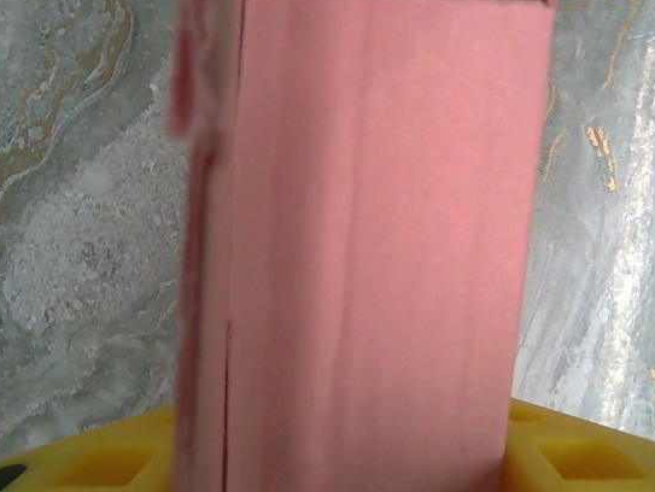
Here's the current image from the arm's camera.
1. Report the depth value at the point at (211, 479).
0.06 m
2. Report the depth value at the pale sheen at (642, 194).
0.15 m
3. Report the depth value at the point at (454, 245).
0.06 m
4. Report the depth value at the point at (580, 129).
0.15 m
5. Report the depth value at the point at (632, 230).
0.15 m
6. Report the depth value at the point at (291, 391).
0.06 m
